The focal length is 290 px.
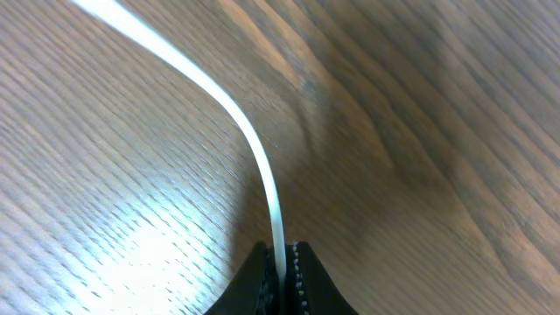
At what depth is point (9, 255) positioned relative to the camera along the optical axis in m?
0.119

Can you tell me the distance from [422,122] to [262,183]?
3.27 inches

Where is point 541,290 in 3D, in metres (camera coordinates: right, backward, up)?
(0.129, -0.141, -0.066)

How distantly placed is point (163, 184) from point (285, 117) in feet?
0.205

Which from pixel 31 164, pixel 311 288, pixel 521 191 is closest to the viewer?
pixel 311 288

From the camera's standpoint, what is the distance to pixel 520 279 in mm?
140

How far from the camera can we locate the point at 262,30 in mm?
132

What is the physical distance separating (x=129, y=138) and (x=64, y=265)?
2.38 inches

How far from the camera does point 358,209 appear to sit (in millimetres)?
133

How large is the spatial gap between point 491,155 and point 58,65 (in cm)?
20.7

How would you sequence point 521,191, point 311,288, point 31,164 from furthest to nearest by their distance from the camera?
point 521,191 > point 31,164 > point 311,288

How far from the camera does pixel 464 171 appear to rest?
0.139 metres

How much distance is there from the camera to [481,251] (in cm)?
13.8

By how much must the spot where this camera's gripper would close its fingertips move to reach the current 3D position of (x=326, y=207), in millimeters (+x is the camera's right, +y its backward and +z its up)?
(22, -37, 11)

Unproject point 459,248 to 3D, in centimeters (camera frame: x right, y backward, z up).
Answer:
(8.7, -13.7, -4.4)

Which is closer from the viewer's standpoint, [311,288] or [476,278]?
[311,288]

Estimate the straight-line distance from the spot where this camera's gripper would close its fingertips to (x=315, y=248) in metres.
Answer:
0.040

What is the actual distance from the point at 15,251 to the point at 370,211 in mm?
155

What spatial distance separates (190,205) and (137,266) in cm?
3.5

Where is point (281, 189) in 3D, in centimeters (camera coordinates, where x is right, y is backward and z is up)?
(0.0, -13.0, -1.4)

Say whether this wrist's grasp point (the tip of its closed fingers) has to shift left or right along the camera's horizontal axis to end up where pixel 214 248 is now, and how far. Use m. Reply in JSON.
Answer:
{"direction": "left", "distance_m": 0.029}

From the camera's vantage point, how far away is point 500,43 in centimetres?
14.4

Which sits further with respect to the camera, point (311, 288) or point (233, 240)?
point (233, 240)

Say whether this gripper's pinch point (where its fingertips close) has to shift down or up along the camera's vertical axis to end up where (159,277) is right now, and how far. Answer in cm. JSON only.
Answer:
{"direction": "down", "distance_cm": 1.9}

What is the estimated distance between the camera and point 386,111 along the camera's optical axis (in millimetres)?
136

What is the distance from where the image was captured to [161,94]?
0.416 ft
